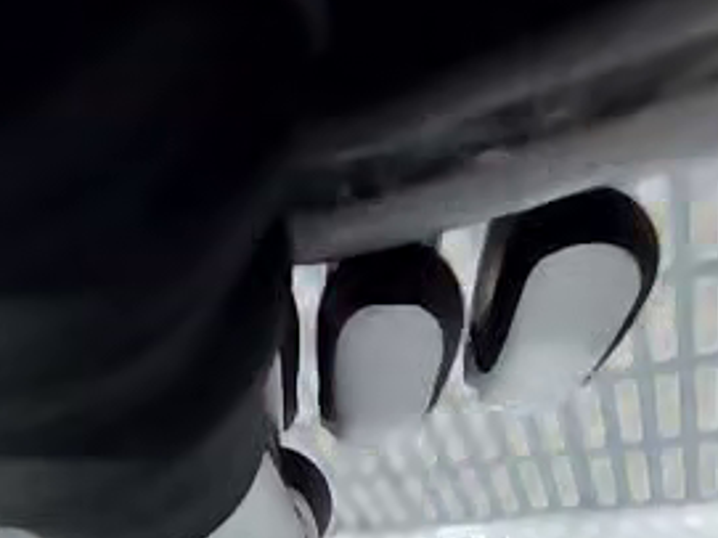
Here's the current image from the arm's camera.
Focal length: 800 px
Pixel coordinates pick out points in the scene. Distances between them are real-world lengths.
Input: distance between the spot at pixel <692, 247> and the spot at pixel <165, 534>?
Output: approx. 24.5 centimetres
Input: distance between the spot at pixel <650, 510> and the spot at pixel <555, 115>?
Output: approx. 33.4 centimetres
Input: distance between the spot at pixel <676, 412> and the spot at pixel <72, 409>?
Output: approx. 31.3 centimetres
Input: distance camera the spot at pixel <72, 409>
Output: approx. 6.0 centimetres
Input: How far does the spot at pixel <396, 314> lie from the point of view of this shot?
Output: approx. 9.6 centimetres
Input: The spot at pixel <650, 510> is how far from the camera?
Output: approx. 36.5 centimetres
